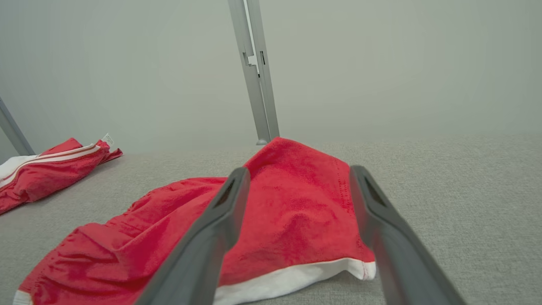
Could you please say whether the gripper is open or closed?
It is open.
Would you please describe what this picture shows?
Two dark gripper fingers reach toward a crumpled red cloth with white trim on a grey surface, with another red and white cloth at the left and a metal post against a pale wall behind.
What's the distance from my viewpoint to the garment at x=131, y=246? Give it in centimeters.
22 cm
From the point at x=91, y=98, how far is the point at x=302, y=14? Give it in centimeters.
75 cm
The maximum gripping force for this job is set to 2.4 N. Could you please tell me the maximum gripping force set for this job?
The maximum gripping force is set to 2.4 N.
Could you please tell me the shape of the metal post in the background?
It is long, narrow and straight.
